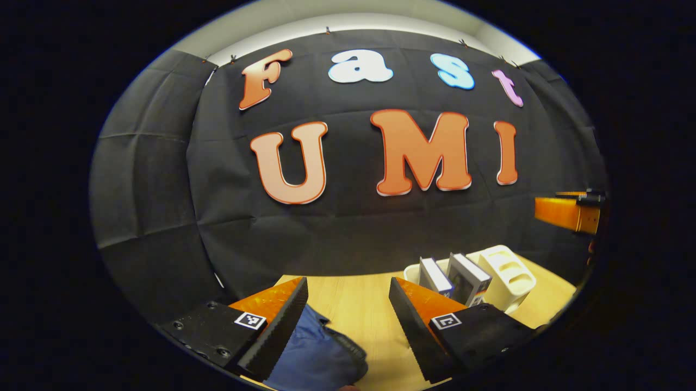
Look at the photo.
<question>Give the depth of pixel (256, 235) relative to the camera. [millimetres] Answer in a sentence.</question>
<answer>From the lens, pixel (256, 235) is about 694 mm away.</answer>
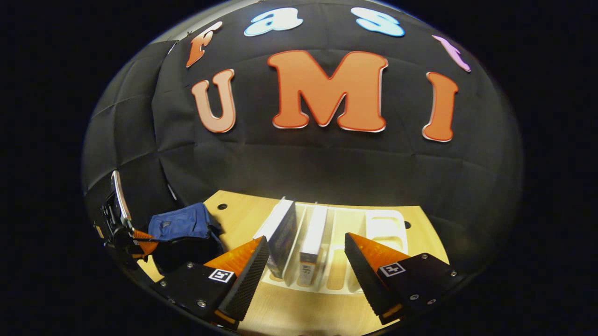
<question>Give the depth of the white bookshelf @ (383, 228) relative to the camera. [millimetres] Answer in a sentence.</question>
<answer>From the lens, the white bookshelf @ (383, 228) is about 300 mm away.</answer>
